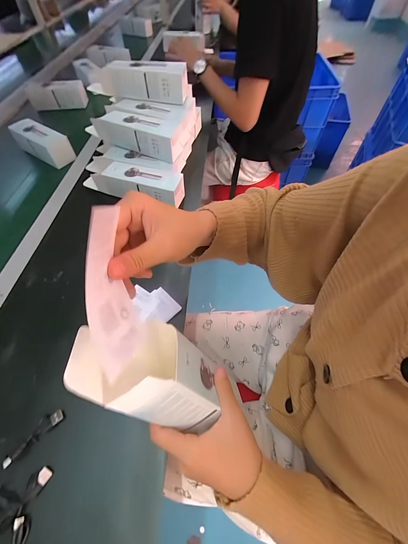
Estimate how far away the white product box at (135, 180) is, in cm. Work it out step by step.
Opposite edges: (86, 179), (184, 196)
Physical span ≈ 21.9 cm
Apparent span = √((184 - 86)² + (196 - 179)²) = 99 px
Focal length ≈ 230 px
Depth = focal length · physical span / apparent span = 230 · 21.9 / 99 = 50.9 cm
